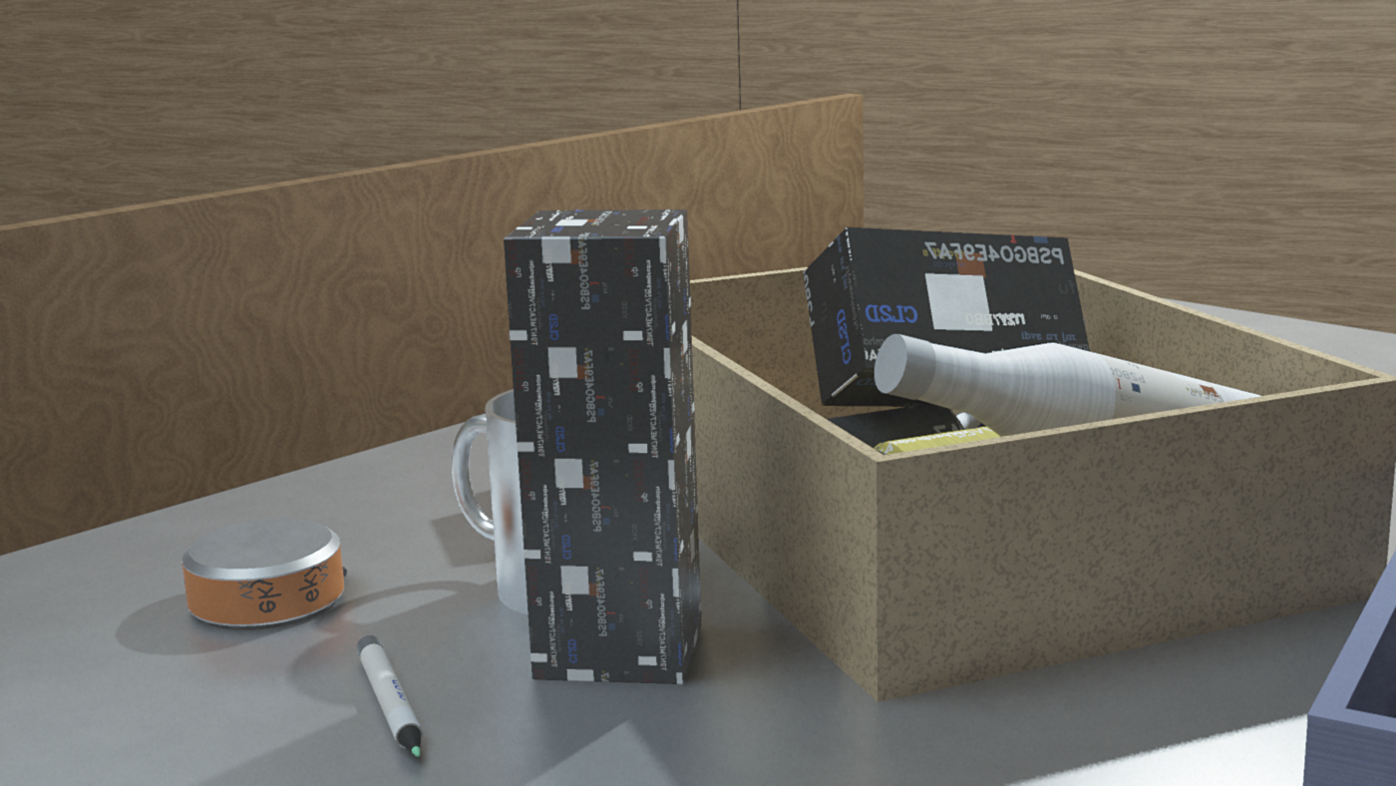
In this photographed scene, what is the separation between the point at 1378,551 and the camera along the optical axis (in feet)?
2.950

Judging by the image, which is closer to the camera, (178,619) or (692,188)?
(178,619)

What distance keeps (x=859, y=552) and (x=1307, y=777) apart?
0.240m

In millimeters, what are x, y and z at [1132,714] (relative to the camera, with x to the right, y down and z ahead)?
(201, 149, 788)

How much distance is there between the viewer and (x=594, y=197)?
155.0 centimetres

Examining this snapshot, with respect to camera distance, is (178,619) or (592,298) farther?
(178,619)

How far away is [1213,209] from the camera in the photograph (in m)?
3.329

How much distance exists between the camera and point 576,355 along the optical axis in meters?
0.793

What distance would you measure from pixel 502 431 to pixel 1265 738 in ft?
1.329

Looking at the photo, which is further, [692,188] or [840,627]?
[692,188]

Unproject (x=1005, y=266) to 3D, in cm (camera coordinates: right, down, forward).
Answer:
(18.6, -7.6, 103.0)

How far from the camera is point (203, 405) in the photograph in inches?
51.39

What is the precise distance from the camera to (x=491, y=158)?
1.458 meters

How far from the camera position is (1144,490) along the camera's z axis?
834 millimetres

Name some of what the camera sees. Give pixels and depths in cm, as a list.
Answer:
- can (263, 574): 90.4 cm
- box (933, 300): 100.4 cm

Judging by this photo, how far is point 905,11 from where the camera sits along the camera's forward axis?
11.378ft

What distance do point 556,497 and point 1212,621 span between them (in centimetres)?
34.1

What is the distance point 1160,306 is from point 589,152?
638 millimetres
